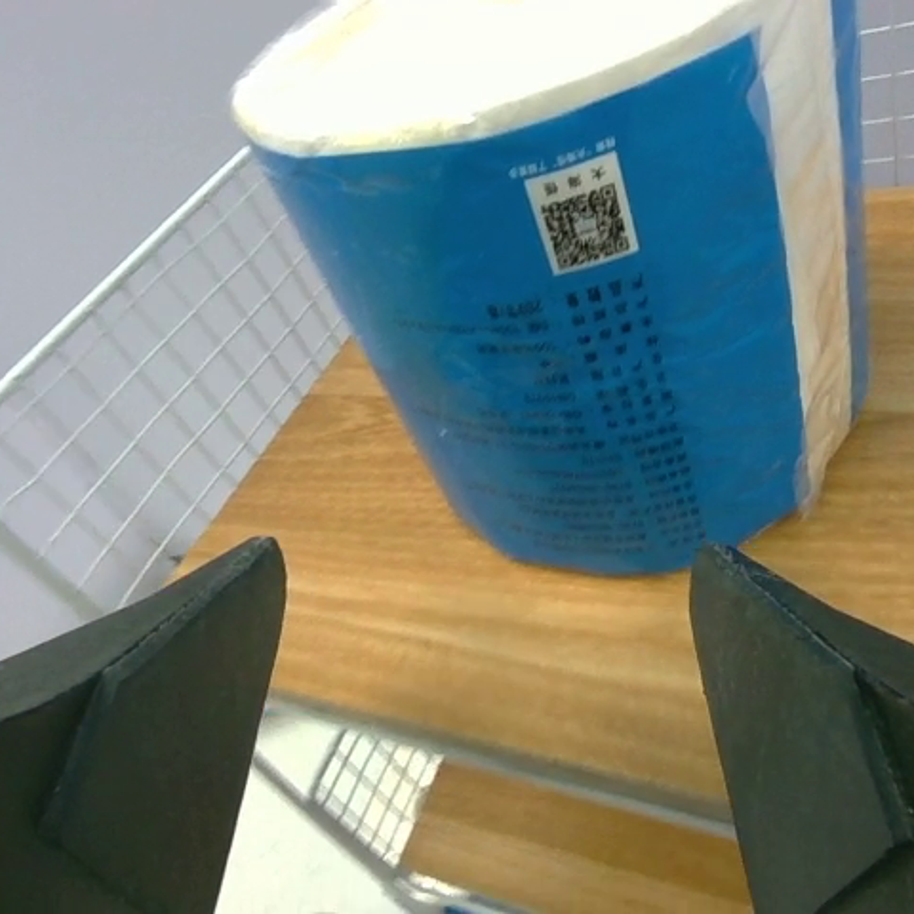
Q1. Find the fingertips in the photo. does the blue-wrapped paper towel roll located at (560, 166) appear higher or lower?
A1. In the photo, the blue-wrapped paper towel roll located at (560, 166) appears higher than the fingertips.

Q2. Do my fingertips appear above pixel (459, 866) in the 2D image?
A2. Yes.

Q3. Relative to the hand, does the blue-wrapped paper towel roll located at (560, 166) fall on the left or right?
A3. I'm going with right.

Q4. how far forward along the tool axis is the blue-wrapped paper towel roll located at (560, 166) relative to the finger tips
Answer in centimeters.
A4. Estimated 1.8 centimeters.

